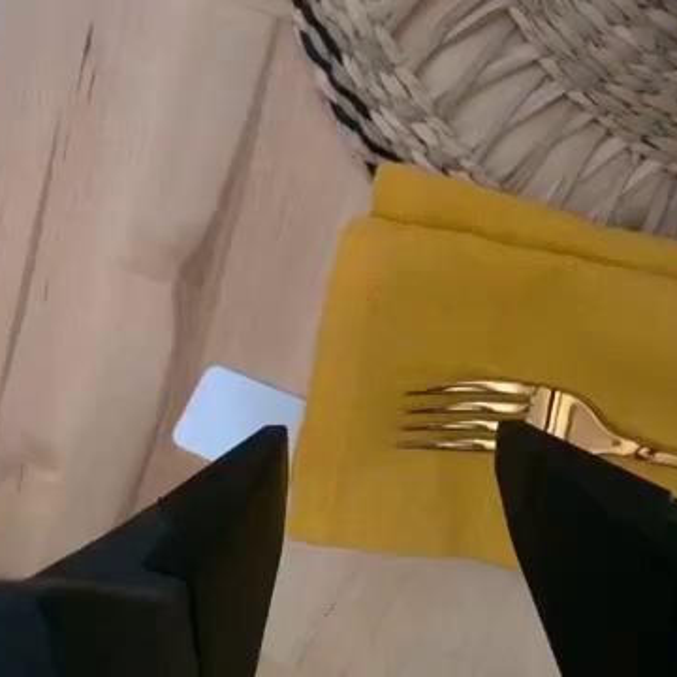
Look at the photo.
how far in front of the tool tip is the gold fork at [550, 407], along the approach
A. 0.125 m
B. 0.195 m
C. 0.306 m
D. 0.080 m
D

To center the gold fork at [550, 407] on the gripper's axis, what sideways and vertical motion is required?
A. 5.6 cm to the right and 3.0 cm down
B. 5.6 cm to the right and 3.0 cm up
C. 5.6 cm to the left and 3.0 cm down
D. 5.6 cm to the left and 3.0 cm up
A

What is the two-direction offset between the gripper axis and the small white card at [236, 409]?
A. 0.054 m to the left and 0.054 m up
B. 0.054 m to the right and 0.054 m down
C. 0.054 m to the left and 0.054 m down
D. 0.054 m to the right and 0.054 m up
C

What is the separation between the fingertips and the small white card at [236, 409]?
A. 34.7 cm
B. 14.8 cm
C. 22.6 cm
B

